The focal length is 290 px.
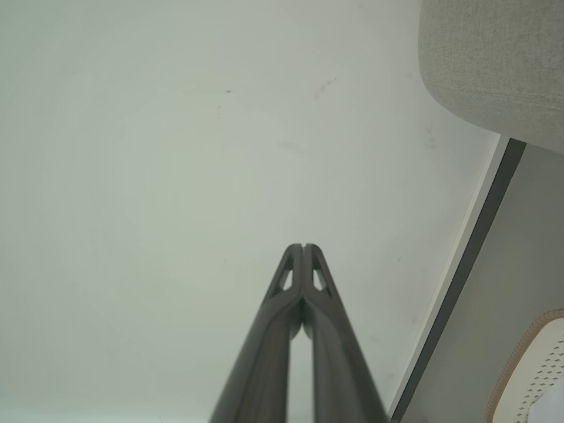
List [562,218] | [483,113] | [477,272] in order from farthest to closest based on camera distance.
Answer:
1. [477,272]
2. [562,218]
3. [483,113]

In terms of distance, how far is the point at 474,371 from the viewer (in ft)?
2.058

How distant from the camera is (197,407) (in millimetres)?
869

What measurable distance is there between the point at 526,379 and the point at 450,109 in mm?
388

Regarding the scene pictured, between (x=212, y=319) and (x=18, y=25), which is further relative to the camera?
(x=212, y=319)

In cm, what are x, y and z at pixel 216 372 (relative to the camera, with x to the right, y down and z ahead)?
(-19.2, 46.5, 80.5)

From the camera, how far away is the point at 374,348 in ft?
2.481

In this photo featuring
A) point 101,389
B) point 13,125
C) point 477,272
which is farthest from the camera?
point 101,389

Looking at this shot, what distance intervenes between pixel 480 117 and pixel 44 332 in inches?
40.69

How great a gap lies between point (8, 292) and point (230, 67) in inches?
29.29

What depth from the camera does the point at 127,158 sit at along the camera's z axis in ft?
1.886

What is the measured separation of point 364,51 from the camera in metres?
0.490

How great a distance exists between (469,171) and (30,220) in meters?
0.922

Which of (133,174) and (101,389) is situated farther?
(101,389)

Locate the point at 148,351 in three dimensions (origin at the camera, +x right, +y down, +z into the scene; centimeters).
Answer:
(-36.5, 38.3, 77.6)

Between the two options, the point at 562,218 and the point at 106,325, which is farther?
the point at 106,325

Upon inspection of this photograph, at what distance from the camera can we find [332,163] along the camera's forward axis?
1.852ft

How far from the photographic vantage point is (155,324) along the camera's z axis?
738 mm

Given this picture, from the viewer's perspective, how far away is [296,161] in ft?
1.854

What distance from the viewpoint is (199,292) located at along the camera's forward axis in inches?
27.37

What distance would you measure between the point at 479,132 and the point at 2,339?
1250 millimetres

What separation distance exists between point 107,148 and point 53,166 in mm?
121

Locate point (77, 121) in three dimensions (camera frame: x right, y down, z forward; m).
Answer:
(-0.369, -0.161, 0.550)
